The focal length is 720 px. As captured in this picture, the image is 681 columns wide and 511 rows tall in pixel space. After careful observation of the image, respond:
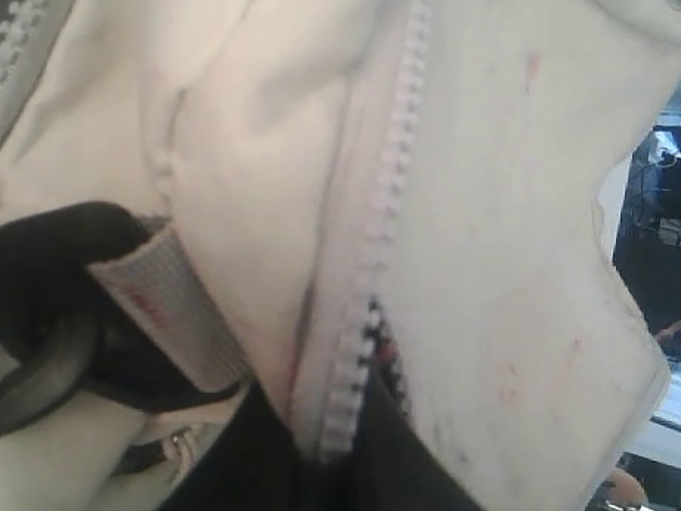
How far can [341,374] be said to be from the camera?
0.097 m

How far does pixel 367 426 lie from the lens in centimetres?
9.2

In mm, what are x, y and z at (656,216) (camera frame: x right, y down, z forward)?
(1623, -207, 3841)

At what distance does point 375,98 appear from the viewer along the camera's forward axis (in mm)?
109

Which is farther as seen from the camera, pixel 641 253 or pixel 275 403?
pixel 641 253

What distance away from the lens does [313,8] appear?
10.4 centimetres

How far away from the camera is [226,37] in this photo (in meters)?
0.103

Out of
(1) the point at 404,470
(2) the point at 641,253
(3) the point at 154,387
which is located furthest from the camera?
(2) the point at 641,253

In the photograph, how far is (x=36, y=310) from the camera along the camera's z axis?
114 mm

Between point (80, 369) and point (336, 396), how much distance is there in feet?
0.146

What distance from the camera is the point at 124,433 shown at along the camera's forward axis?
0.422 feet

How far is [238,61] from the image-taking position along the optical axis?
0.102 meters

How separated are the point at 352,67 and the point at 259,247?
0.101 ft

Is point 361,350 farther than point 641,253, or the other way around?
point 641,253

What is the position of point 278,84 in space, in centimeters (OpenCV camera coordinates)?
(-0.9, -2.4, 10.2)

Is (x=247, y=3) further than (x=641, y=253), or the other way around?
(x=641, y=253)

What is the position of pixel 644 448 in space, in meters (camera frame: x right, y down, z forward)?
(1.025, 0.647, 2.582)

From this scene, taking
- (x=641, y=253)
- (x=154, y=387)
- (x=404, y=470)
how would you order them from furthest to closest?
(x=641, y=253), (x=154, y=387), (x=404, y=470)

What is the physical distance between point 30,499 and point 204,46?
0.278 feet

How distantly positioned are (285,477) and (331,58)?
59 mm

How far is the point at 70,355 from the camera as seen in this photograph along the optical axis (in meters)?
0.116

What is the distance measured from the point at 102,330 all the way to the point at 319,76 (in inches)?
2.09

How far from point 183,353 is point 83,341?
0.016 m
